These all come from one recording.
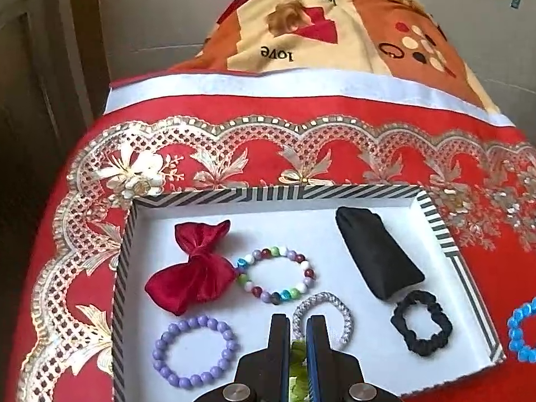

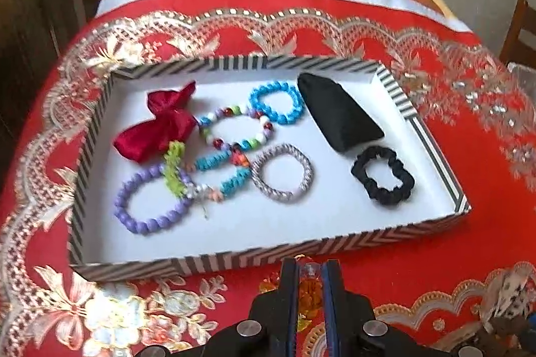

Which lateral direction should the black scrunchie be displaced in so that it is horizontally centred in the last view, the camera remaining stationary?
Left
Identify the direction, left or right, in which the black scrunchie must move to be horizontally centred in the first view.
Left
